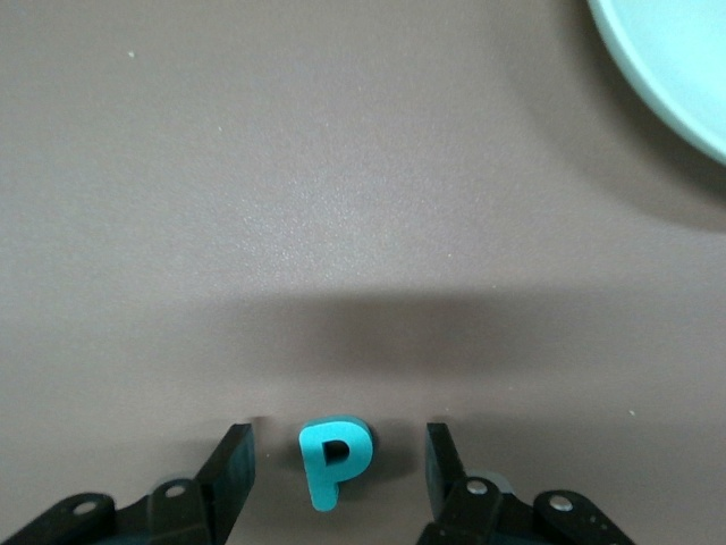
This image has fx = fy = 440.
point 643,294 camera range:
16.1 cm.
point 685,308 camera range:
16.1 cm.
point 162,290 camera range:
16.3 cm.
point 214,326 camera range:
16.3 cm.
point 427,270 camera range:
16.2 cm.
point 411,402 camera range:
16.2 cm.
